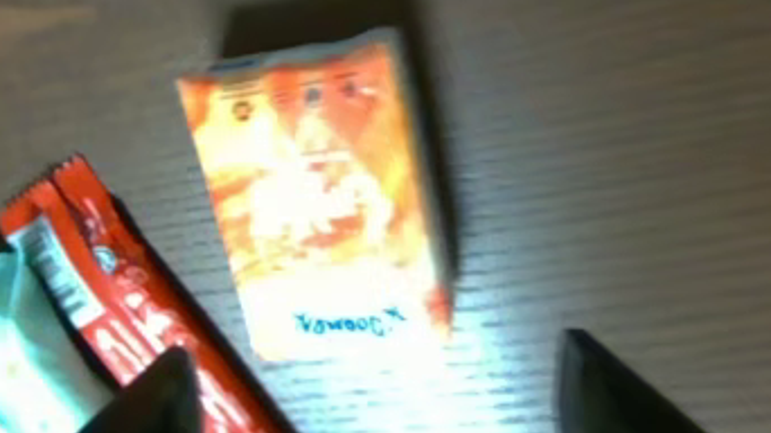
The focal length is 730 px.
- point-to-point distance the small orange-edged packet at (300,113)–the barcode at (34,240): 98 mm
- the small orange-edged packet at (300,113) grip opening: 48 mm
- the small orange-edged packet at (300,113) length estimate: 71 mm
